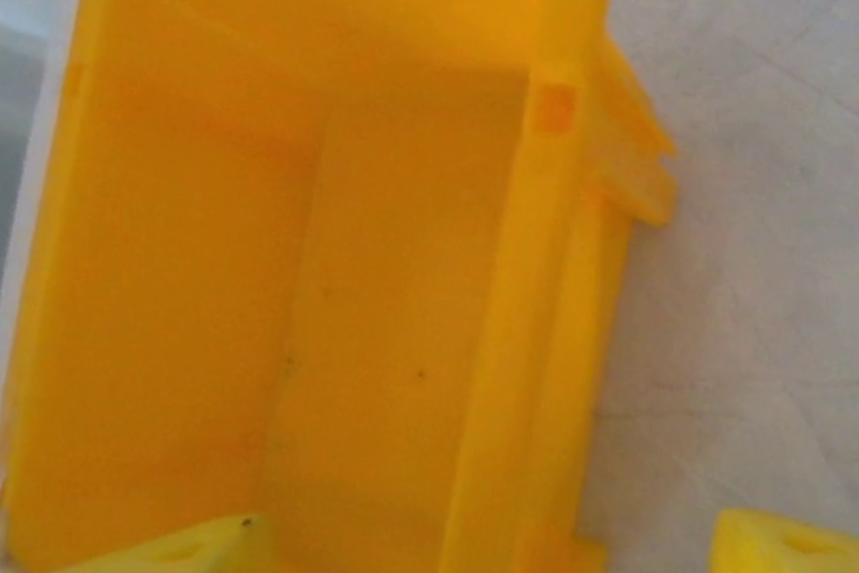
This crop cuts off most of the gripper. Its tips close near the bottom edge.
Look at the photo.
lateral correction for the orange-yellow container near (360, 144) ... Left
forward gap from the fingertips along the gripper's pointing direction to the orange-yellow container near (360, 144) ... 14 centimeters
